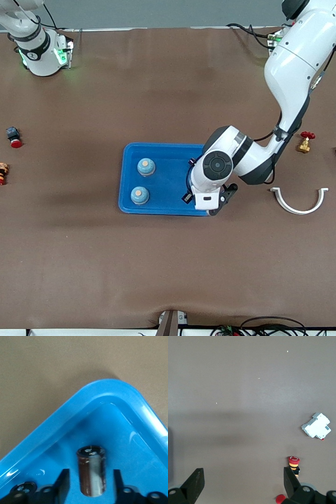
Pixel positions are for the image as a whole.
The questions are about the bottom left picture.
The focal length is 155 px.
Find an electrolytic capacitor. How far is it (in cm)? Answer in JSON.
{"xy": [91, 471], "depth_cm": 15.4}
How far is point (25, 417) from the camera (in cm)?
16.8
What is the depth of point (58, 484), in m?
0.129
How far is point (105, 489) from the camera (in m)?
0.169
